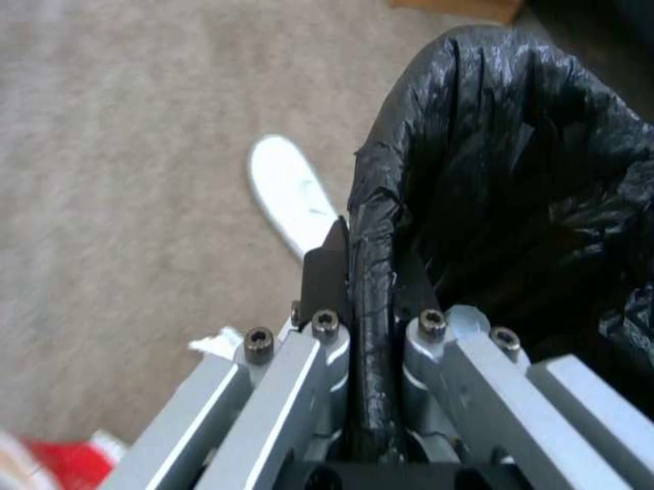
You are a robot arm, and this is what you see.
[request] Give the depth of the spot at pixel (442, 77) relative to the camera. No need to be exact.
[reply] The camera is 13 cm from the spot at pixel (442, 77).
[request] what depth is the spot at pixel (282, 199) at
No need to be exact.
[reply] Somewhere near 53 cm.
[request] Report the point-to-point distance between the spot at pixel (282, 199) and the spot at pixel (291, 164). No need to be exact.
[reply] It comes to 6 cm.
